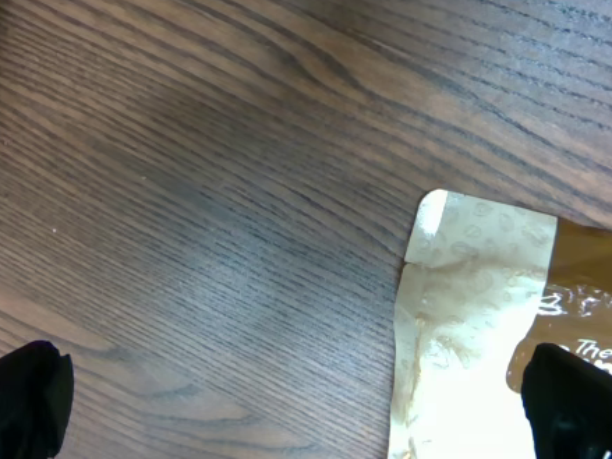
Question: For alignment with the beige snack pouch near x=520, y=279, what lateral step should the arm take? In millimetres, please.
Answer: Right 84 millimetres

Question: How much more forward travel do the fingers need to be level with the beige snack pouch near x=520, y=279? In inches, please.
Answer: 2.4 inches

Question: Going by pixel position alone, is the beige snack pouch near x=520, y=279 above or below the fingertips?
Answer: Above

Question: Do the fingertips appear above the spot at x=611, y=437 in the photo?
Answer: Yes

